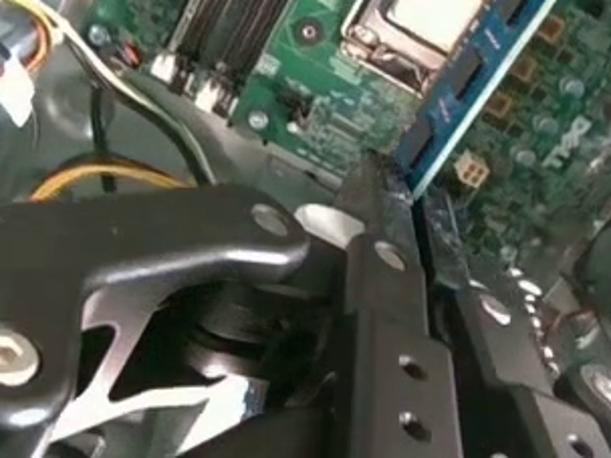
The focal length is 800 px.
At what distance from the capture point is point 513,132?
345 mm

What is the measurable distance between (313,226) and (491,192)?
0.239m

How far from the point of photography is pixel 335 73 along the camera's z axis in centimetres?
33.6

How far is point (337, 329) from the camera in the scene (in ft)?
0.345

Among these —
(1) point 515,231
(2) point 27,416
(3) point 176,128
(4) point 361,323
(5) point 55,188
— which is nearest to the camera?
(2) point 27,416

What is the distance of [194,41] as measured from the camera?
0.324 m

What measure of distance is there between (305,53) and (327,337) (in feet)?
0.792

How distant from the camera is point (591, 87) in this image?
33.6 cm

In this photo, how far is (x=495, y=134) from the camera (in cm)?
34.6

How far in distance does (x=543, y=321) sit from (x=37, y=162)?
0.786 ft

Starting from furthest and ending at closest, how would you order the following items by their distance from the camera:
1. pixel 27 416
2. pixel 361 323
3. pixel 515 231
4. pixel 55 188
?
pixel 515 231 > pixel 55 188 > pixel 361 323 > pixel 27 416

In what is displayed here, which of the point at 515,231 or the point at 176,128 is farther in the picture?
the point at 515,231

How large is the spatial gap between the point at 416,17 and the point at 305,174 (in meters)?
0.086

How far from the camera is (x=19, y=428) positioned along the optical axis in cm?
7.1

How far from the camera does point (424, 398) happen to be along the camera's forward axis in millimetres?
91

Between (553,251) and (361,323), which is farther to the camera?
(553,251)

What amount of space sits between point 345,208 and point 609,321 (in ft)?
0.579

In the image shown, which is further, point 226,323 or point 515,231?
point 515,231

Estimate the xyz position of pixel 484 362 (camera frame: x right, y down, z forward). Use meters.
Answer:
(0.025, 0.019, 0.110)

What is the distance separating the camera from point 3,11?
0.309m

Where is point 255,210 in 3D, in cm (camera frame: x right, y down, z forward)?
(-0.7, -0.3, 11.8)

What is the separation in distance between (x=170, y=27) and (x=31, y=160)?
0.304 feet

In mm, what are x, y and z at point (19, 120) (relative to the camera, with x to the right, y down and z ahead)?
(-93, -35, 264)
